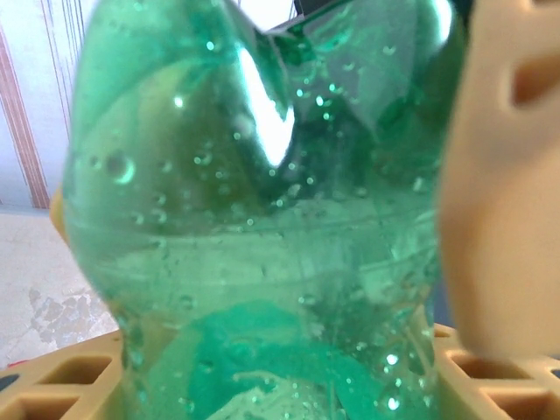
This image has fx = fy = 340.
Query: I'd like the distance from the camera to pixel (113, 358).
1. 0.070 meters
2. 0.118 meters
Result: 1
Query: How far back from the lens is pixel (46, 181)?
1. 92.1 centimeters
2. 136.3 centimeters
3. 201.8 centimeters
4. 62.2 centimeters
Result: 4
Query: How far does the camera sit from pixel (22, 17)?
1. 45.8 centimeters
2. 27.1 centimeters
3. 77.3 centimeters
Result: 1
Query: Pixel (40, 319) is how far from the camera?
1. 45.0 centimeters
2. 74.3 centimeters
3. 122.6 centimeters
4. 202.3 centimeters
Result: 1
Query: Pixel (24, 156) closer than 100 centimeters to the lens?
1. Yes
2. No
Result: 1
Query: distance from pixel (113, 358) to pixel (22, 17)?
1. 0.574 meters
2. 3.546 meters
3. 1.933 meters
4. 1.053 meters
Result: 1
